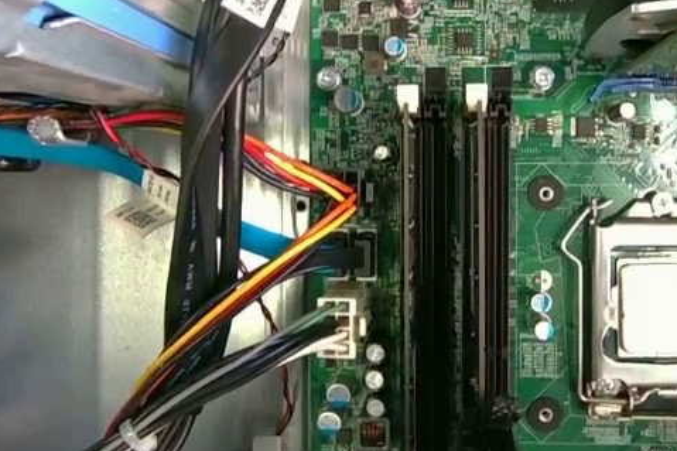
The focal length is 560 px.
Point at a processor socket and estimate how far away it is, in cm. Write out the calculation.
Position in the image: (659, 318)
Edges: (659, 415), (668, 201)
Apparent size = √((668 - 659)² + (415 - 201)²) = 214 px
Real size ≈ 7.2 cm
Depth = focal length × real size / apparent size = 560 × 7.2 / 214 = 18.8 cm
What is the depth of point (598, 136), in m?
0.19
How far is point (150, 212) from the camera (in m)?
0.15
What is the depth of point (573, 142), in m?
0.19
